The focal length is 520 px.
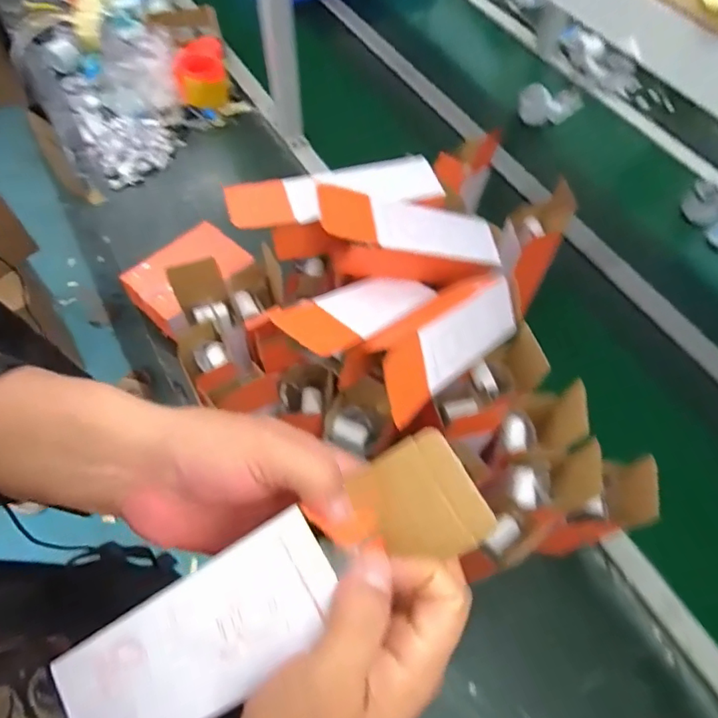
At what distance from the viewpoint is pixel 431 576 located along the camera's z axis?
24.2 centimetres

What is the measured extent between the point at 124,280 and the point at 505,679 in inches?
29.90

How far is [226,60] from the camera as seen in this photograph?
1157 millimetres

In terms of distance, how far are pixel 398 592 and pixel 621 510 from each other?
36.7cm

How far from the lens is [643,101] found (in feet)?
3.646

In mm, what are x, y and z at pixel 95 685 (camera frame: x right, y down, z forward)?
(-137, 170, 270)

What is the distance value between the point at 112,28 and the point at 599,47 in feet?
3.640

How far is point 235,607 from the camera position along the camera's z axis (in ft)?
0.830

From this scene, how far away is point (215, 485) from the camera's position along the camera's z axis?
0.829 feet

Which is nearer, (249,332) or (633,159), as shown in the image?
(249,332)

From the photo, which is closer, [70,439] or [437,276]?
[70,439]

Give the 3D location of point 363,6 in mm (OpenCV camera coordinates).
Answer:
(13, -926, 1362)

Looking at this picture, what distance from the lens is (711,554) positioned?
1.043 m

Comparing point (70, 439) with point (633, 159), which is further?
point (633, 159)

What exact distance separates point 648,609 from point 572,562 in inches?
3.77

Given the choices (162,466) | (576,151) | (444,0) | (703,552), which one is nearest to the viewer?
(162,466)

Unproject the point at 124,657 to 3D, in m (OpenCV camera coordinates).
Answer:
(-0.120, 0.153, 0.264)

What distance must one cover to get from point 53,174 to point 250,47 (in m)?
0.910

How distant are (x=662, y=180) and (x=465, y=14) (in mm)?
767

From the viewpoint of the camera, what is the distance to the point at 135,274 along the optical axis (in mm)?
816

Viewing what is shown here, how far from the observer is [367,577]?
22.9cm

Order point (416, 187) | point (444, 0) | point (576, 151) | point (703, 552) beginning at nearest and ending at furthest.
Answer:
point (416, 187), point (703, 552), point (576, 151), point (444, 0)

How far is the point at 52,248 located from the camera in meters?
1.883
